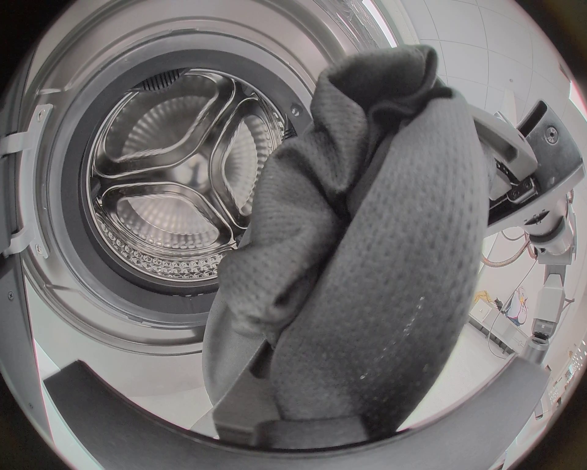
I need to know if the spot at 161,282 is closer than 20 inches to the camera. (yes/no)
yes
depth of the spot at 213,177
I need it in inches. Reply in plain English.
About 14.4 inches from the camera.
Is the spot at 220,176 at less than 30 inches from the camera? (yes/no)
yes
